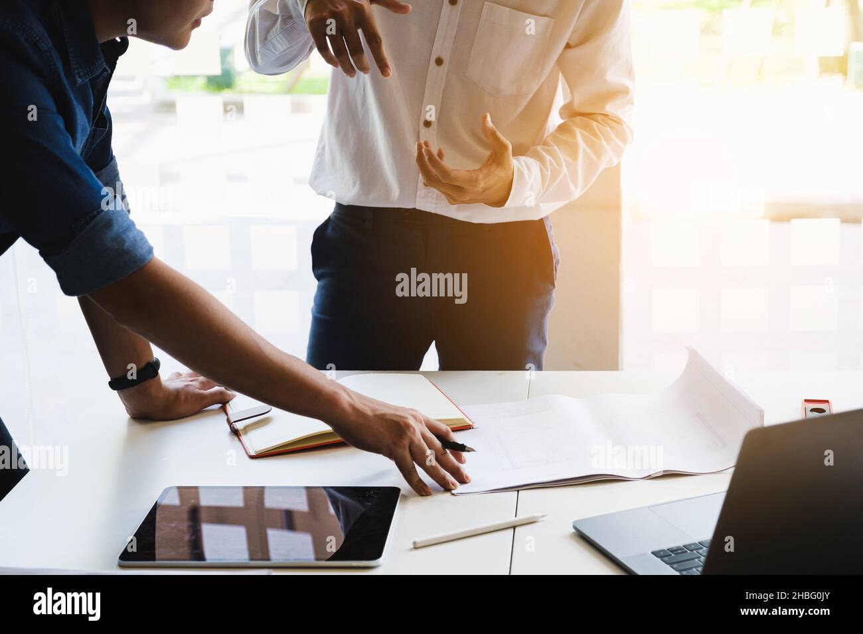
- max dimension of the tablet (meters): 0.3
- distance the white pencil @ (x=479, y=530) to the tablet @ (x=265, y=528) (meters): 0.2
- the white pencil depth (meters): 1.2
